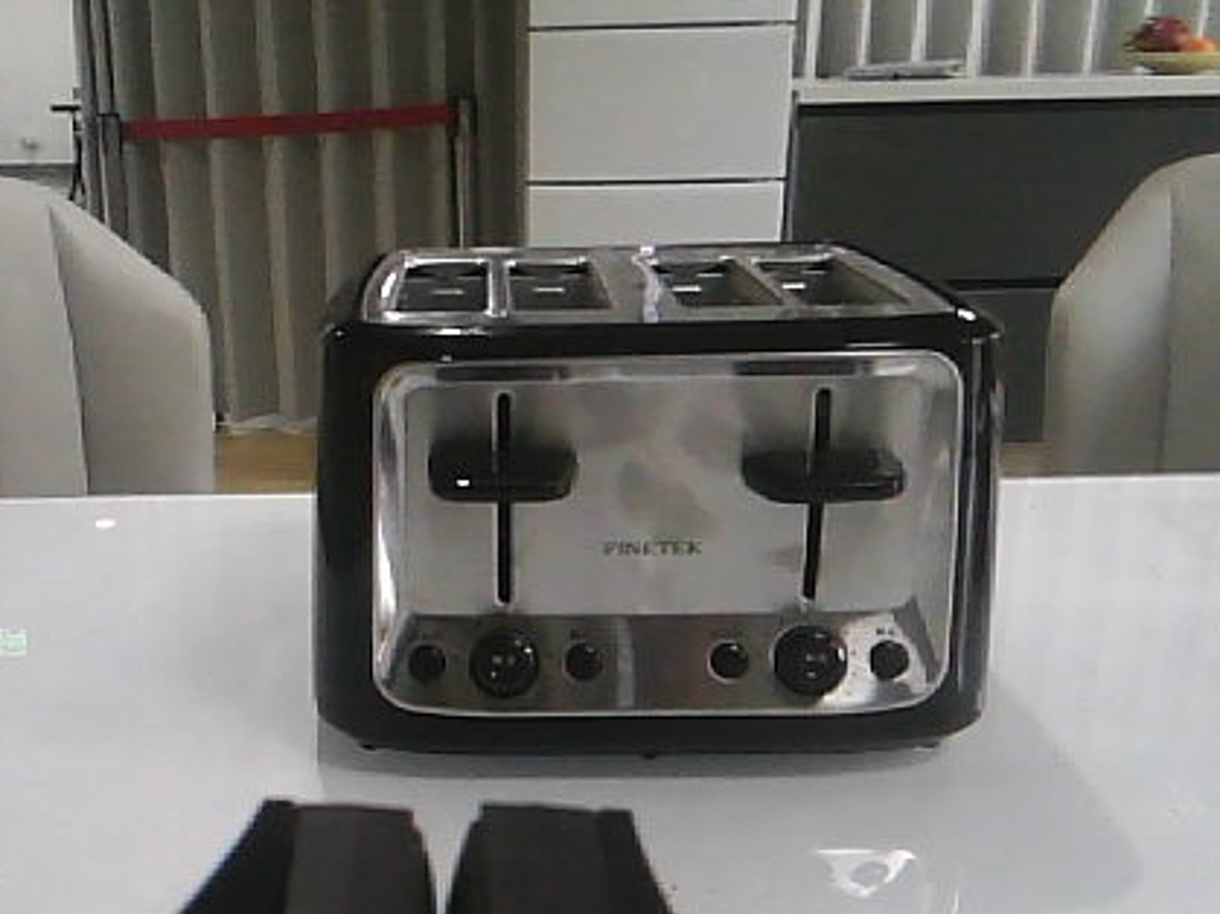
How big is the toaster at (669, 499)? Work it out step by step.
Actual size ≈ 24.7 cm
Edges: (318, 499), (991, 499)
Size in the image = 991 - 318 = 673 px
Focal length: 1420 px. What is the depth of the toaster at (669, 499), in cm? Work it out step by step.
Depth = focal length × actual size / size in the image = 1420 × 24.7 / 673 = 52.1 cm
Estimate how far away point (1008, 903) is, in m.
0.472
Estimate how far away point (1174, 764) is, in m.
0.560
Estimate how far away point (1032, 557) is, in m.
0.784
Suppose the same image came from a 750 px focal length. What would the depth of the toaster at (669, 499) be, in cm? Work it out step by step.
Depth = focal length × actual size / size in the image = 750 × 24.7 / 673 = 27.5 cm
